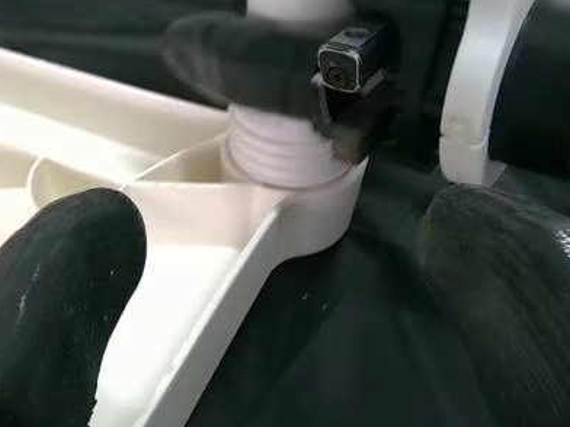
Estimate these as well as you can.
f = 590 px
The nearer to the camera, of the spot at column 480, row 48 and the corner socket at column 255, row 185, is the spot at column 480, row 48.
Out of the spot at column 516, row 206 and the spot at column 530, row 57, closest to the camera is the spot at column 516, row 206.
distance from the spot at column 438, row 249 to the corner socket at column 255, row 185 is roughly 97 millimetres
From the camera's viewpoint, the farther of the spot at column 117, row 297 and the spot at column 6, row 336 is the spot at column 117, row 297.
In camera coordinates, the spot at column 438, row 249 has a depth of 99 millimetres.
